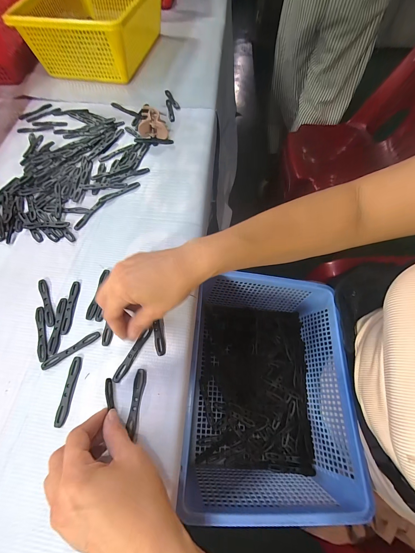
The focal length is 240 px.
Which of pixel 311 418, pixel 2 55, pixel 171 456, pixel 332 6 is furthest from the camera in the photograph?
pixel 332 6

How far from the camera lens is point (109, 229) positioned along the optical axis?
13.71 inches

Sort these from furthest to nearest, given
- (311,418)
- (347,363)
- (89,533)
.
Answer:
(311,418) → (347,363) → (89,533)

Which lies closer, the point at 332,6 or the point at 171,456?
the point at 171,456

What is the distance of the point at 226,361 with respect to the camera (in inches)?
16.28

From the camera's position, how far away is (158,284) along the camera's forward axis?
220mm

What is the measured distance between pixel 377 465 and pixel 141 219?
442 millimetres

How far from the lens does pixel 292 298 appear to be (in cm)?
42.9

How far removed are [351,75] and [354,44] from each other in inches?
4.24

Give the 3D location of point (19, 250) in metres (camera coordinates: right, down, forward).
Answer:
(-0.268, -0.037, 0.332)

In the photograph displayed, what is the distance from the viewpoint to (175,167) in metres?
0.40

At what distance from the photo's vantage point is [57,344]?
0.885 feet

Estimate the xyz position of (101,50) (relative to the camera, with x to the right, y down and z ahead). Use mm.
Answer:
(-205, -433, 469)

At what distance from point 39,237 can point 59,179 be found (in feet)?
0.36

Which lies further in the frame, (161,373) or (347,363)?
(347,363)

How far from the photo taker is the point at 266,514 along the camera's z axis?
0.26 meters

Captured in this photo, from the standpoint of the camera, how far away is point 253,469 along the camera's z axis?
34.6cm

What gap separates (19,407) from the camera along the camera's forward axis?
24.2cm

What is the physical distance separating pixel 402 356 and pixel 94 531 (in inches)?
10.05

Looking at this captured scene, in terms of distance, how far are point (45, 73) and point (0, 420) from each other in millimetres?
677

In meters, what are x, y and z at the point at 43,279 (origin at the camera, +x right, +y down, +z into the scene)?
(-0.217, 0.005, 0.308)

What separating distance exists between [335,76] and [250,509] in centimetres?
131.6
